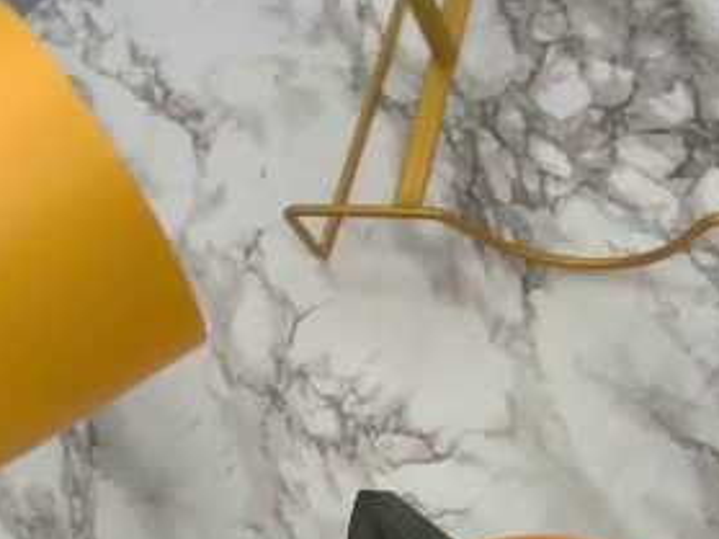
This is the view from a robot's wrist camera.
In this image, the depth of pixel <153, 96> is roughly 59.7 cm.
Out of pixel <586, 522> and pixel <372, 527>, closest to the camera is pixel <372, 527>.
Relative to the camera, pixel <524, 367> sits at a depth of 45.3 cm.
Pixel <699, 375> is at a depth of 43.0 cm.
Pixel <666, 377> is at a depth of 43.4 cm.
Pixel <699, 375> lies at a distance from pixel <666, 377> of about 1.1 cm.
